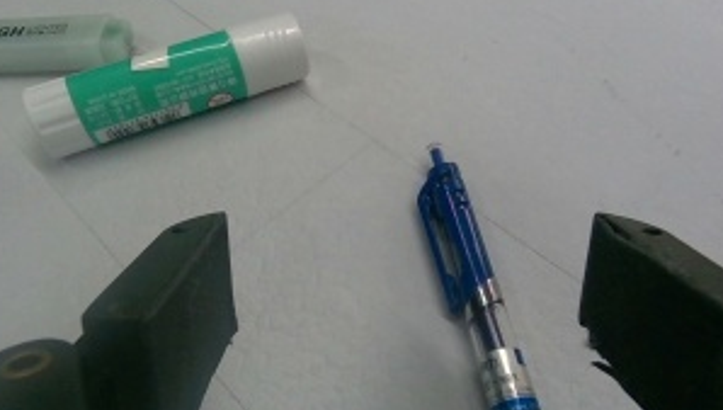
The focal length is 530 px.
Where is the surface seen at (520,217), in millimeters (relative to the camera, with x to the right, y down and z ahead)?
(51, 4, 171)

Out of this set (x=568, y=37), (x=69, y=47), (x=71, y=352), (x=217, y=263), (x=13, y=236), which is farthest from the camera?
(x=568, y=37)

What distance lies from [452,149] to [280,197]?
0.063 meters

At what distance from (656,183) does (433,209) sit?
0.079m

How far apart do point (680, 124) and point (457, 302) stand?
118 mm

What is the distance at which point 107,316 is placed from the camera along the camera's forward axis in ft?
0.208

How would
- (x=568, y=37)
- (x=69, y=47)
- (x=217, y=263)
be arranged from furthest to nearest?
1. (x=568, y=37)
2. (x=69, y=47)
3. (x=217, y=263)

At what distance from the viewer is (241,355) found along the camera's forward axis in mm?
143

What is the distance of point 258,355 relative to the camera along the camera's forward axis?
0.143 m

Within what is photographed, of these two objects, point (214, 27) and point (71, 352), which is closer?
point (71, 352)

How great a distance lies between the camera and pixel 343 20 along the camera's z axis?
235 mm

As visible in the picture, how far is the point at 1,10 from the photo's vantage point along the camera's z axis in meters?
0.244

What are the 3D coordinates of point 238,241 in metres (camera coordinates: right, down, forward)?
(-0.038, 0.011, 0.165)

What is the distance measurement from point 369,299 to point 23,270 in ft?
0.348

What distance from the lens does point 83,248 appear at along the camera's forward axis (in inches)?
6.45

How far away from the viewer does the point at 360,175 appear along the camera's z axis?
181 millimetres

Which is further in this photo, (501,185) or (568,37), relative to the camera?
(568,37)

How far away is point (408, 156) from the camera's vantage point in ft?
0.610

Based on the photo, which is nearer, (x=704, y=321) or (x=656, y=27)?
(x=704, y=321)

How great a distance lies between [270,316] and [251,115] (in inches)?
3.29

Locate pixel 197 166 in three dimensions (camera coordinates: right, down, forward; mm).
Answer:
(-57, -13, 184)

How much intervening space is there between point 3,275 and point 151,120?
0.067 m

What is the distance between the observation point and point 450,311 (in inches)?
5.91
